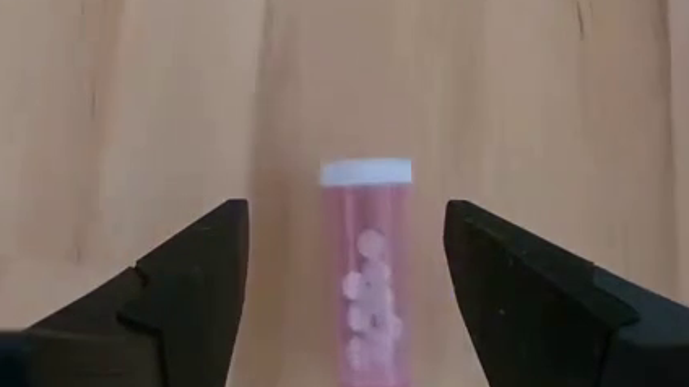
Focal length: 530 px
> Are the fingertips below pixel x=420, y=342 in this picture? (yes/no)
no
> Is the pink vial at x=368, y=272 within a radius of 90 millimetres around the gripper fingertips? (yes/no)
yes
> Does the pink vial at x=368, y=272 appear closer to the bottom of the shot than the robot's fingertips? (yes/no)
yes
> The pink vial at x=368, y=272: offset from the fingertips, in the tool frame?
right 8 millimetres, down 42 millimetres and forward 40 millimetres
